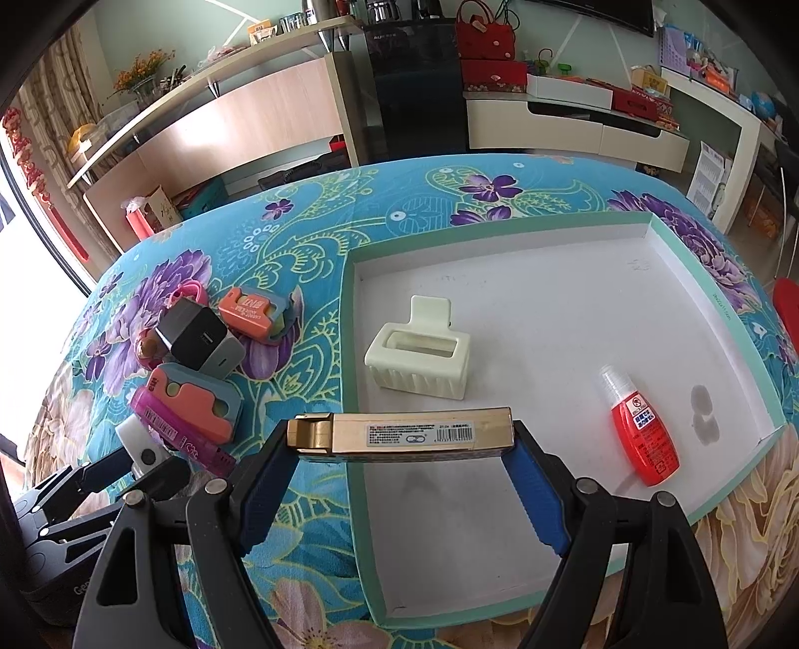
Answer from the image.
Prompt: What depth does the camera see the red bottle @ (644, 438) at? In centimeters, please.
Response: about 11.4 cm

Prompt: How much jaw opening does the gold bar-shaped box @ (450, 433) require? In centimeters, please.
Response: about 1.7 cm

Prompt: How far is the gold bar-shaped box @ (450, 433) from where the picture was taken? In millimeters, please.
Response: about 100 mm

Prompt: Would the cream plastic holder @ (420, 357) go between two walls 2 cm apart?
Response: no

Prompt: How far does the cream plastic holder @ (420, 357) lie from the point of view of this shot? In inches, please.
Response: about 6.0 in

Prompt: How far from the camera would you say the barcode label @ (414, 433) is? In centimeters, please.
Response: about 10.1 cm

